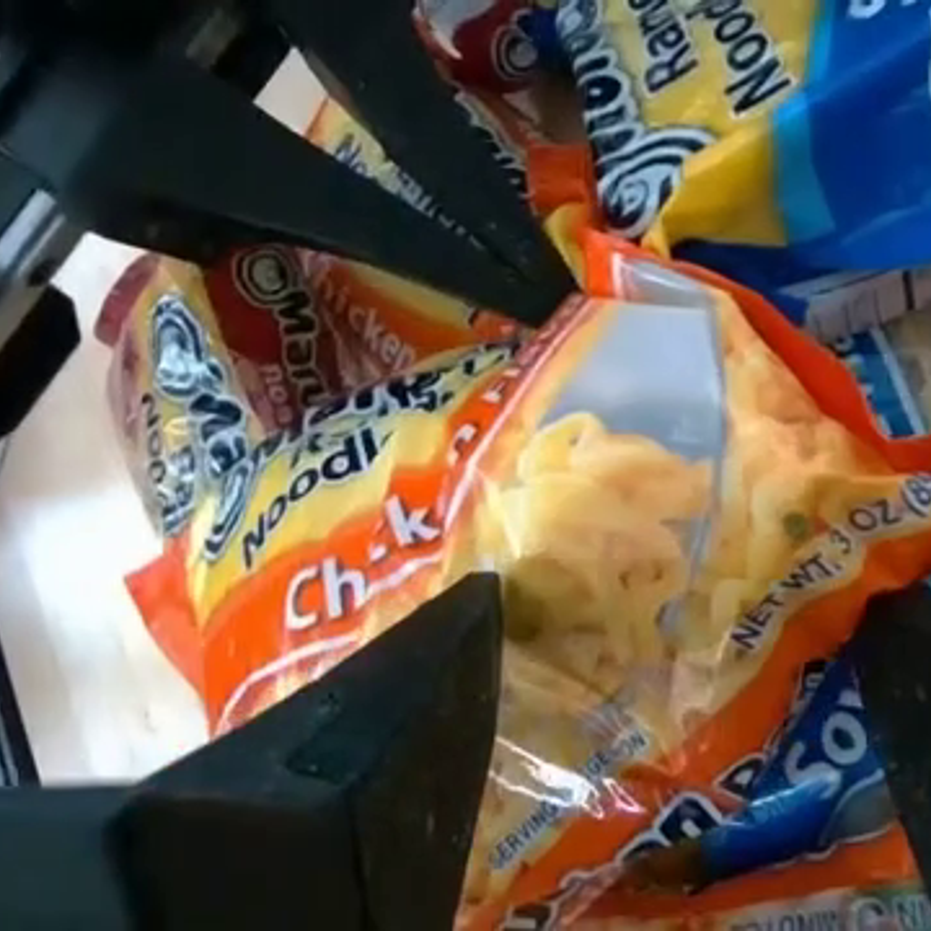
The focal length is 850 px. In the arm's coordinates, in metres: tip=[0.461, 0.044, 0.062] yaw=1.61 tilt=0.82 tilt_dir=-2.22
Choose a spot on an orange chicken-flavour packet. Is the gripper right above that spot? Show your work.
Orange chicken-flavour packet: at (624, 518)
Spot straight below the gripper: (675, 611)
Error right in the image ≈ 0.001 m
Error up in the image ≈ 0.011 m
Image right, in the arm's axes = (cos(yaw), sin(yaw)) = (cos(1.61), sin(1.61)) = (-0.039, 0.999)
Image up, in the arm's axes = (-sin(yaw), cos(yaw)) = (-0.999, -0.039)
Move = error right × image right + error up × image up = 0.001 × (-0.039, 0.999) + 0.011 × (-0.999, -0.039) = (-0.011, 0.001) m
Goal = tip + move = (0.461, 0.044) + (-0.011, 0.001) = (0.450, 0.045) m
Length of the move = √((-0.011)² + 0.001²) = 0.011 m
Lined up (within 0.02 m)? 0.011 < 0.02, so yes
